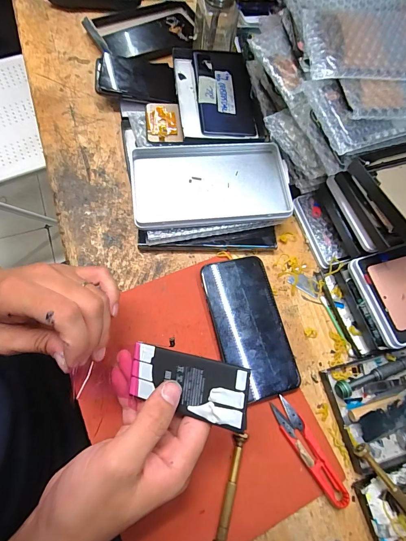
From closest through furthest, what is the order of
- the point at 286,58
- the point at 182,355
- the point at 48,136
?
the point at 182,355 → the point at 286,58 → the point at 48,136

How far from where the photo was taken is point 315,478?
0.29 metres

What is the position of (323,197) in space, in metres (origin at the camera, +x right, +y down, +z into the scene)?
(0.146, -0.088, 0.377)

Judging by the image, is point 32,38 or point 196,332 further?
point 32,38

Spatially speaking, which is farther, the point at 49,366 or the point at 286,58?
the point at 49,366

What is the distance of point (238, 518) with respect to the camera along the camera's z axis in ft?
0.90

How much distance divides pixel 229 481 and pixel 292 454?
0.217 feet

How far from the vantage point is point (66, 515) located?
18.5 centimetres

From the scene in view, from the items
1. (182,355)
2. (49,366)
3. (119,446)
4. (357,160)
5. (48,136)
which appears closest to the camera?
(119,446)

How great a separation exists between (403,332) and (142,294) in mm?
270

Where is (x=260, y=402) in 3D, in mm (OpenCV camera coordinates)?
(58, 132, 311)

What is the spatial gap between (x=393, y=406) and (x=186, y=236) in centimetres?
27.7

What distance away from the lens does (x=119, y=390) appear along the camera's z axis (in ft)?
0.86

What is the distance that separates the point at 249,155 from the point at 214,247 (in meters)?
0.13

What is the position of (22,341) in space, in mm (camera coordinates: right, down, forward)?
(-137, 54, 237)

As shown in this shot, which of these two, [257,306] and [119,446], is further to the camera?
[257,306]

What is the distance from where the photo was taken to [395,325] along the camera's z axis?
0.31m

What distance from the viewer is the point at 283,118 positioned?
35.6 cm

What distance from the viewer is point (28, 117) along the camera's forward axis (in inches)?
30.22

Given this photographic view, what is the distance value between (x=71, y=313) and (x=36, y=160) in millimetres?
653

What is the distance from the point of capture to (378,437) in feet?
1.01

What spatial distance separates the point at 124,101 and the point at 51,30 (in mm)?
182

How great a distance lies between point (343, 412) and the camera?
31.6cm
